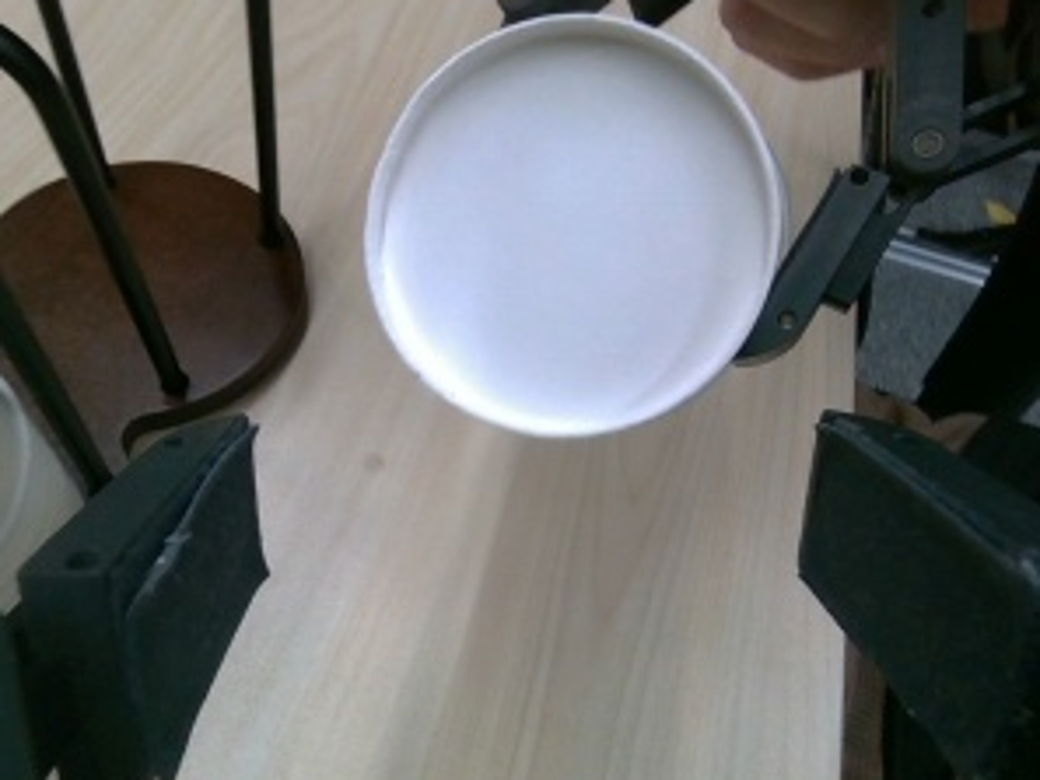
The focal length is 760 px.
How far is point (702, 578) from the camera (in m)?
0.226
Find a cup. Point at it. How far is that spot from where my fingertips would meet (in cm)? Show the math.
Where the fingertips would meet: at (528, 453), depth ≈ 11.2 cm
Cup: at (579, 208), depth ≈ 9.7 cm
Forward = object depth - fingertip depth = 9.7 - 11.2 = -1.5 cm
Right of the fingertips ≈ 0.5 cm
Down from the fingertips ≈ -3.2 cm
Distance = sqrt(forward^2 + right^2 + down^2) = sqrt((-1.5)^2 + 0.5^2 + (-3.2)^2) = 3.6 cm
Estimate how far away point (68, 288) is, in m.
0.240
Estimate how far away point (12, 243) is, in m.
0.247
